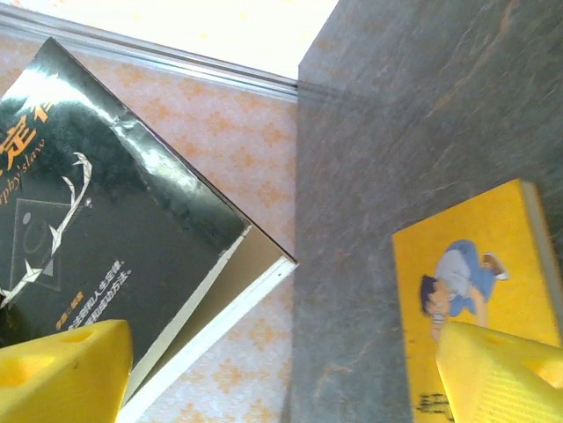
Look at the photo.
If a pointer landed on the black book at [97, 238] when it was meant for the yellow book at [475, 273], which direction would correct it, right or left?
right

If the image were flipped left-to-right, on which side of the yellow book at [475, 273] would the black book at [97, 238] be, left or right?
right

